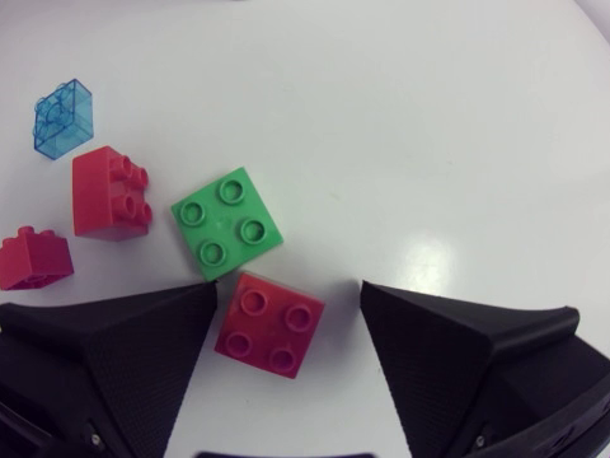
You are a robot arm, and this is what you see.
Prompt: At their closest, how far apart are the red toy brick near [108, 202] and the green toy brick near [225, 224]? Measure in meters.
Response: 0.014

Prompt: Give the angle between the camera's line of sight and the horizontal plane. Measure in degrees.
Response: 82

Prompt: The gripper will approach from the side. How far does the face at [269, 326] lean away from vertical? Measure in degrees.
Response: 89

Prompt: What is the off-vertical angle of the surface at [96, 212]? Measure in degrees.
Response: 88

